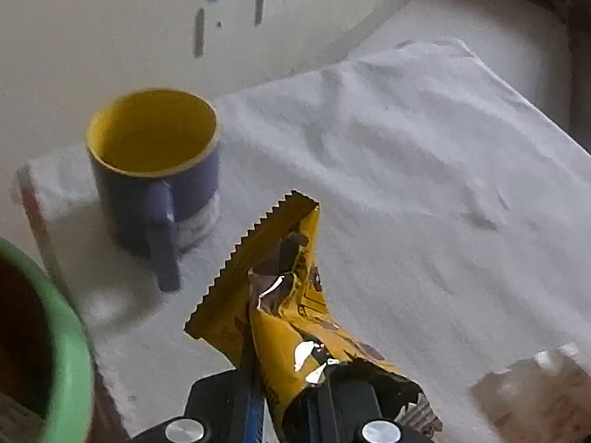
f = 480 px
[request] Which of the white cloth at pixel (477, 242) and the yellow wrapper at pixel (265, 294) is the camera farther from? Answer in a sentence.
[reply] I think the white cloth.
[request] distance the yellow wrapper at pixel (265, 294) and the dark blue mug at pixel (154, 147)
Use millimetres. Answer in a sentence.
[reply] I get 240 millimeters.
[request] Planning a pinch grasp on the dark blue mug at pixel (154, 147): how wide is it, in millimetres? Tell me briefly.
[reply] Around 75 millimeters across.
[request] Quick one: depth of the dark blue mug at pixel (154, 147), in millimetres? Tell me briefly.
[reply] Roughly 322 millimeters.
